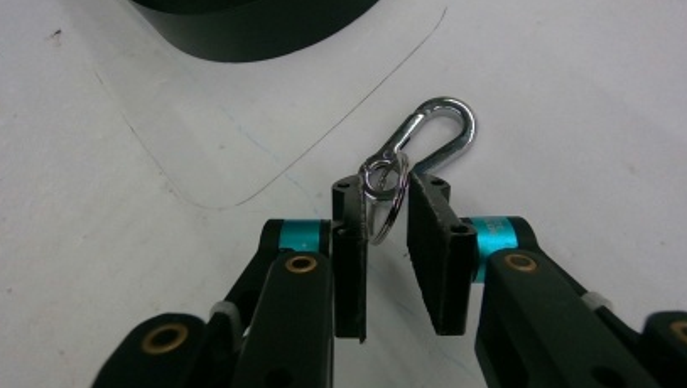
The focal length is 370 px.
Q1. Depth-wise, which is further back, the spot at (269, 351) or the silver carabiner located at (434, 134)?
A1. The silver carabiner located at (434, 134)

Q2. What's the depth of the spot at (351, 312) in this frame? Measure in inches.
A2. About 2.9in

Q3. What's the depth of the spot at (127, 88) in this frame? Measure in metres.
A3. About 0.177m

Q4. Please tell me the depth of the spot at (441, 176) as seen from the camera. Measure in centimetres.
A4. About 12.6cm

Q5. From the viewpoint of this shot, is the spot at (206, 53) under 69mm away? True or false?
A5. False

